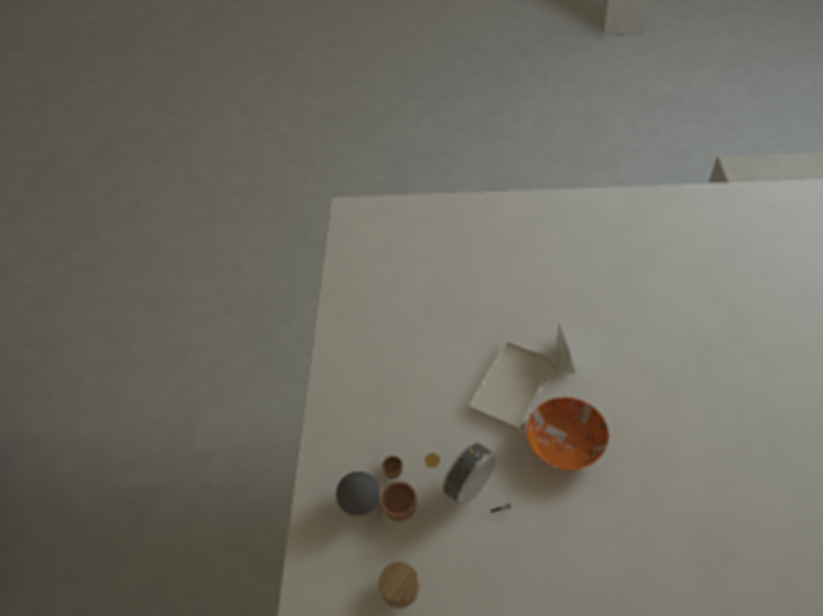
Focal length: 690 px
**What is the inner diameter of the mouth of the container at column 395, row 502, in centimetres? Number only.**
4.5

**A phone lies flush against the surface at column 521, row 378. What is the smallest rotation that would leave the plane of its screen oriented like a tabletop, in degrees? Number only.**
0

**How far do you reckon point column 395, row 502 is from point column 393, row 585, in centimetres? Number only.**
12.5

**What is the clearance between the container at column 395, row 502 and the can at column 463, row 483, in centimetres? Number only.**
3.9

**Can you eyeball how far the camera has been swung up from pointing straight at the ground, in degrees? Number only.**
39

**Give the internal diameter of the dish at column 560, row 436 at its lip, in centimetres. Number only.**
11.6

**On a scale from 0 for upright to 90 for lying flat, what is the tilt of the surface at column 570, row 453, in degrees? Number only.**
90

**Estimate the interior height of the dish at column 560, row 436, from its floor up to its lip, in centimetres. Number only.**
3.1

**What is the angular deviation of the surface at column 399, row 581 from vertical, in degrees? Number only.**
90

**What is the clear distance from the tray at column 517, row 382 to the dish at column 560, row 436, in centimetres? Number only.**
1.7

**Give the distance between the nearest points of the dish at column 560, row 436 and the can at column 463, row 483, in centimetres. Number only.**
5.6

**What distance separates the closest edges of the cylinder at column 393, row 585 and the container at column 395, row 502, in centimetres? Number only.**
6.4

